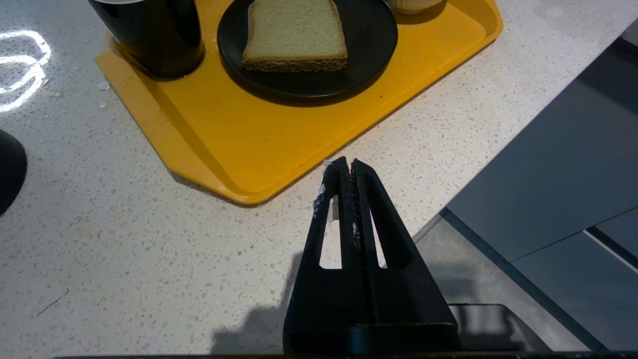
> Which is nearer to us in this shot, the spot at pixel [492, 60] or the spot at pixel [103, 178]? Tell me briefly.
Going with the spot at pixel [103, 178].
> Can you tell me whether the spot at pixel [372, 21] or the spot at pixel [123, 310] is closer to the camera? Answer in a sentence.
The spot at pixel [123, 310] is closer to the camera.
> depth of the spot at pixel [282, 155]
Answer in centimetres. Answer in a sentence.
It's 32.7 centimeters away.
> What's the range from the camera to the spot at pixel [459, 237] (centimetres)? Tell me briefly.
Somewhere near 114.0 centimeters.
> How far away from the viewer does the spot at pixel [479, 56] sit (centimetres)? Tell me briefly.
Roughly 39.1 centimeters.
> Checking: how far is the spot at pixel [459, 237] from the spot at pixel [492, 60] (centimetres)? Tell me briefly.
Roughly 87.1 centimeters.
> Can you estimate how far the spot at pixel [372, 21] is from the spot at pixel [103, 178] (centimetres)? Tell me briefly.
Roughly 35.2 centimeters.
